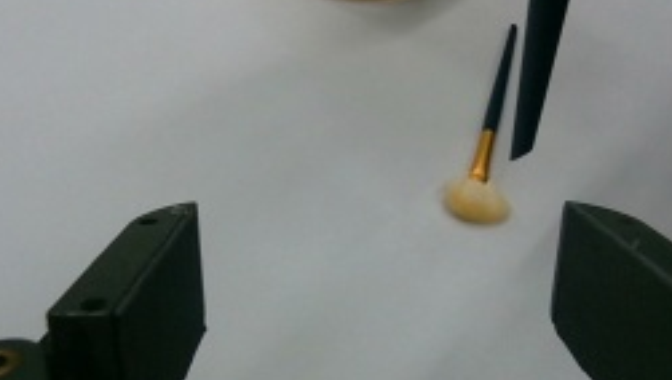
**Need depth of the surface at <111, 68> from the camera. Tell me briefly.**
Maybe 29.7 centimetres.

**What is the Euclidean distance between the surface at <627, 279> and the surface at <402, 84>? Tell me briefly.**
Close to 24.3 centimetres.

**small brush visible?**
Yes.

